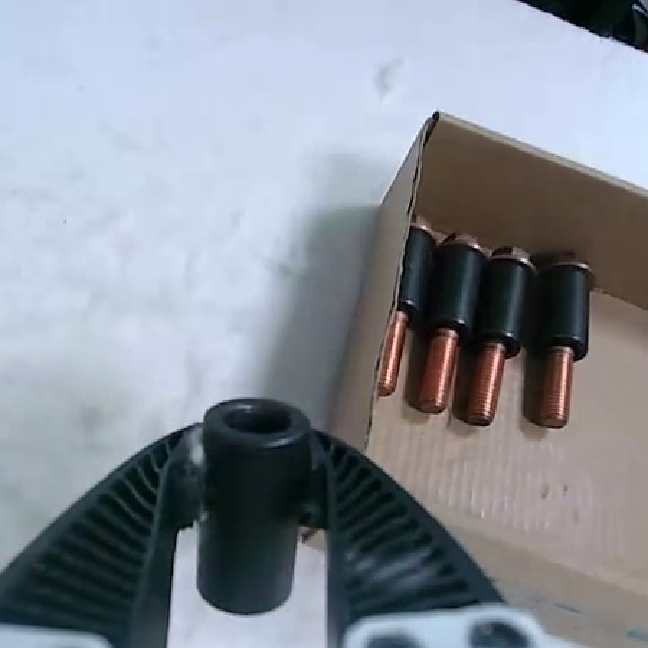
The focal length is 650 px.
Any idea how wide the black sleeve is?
19 mm
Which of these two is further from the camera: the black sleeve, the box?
The box
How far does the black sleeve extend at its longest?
45 mm
